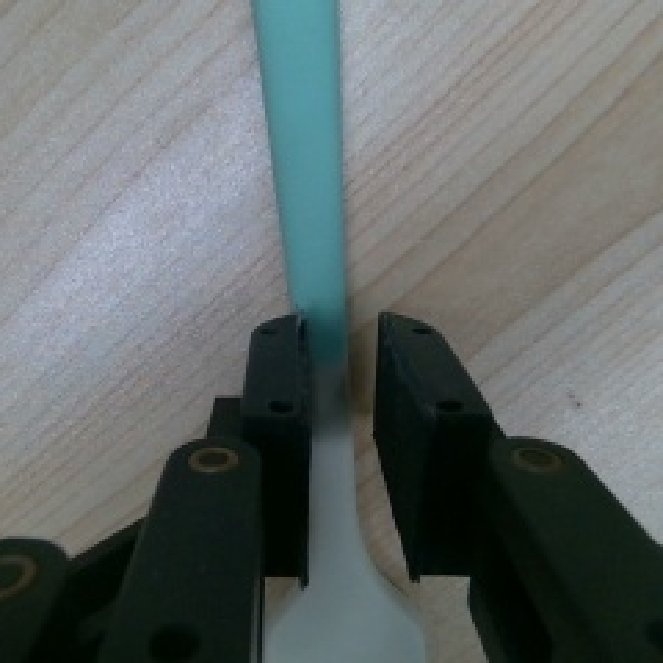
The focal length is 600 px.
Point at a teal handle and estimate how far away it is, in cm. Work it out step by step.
Pixel: (305, 45)
Edges: (274, 183), (340, 180)
Apparent size = sqrt((340 - 274)^2 + (183 - 180)^2) = 66 px
Real size: about 1.2 cm
Distance = focal length * real size / apparent size = 600 * 1.2 / 66 = 10.9 cm
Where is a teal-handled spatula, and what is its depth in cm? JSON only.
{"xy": [341, 622], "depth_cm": 10.7}
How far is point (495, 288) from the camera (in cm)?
11.1
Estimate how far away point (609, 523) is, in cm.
6.0
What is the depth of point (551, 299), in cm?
11.1
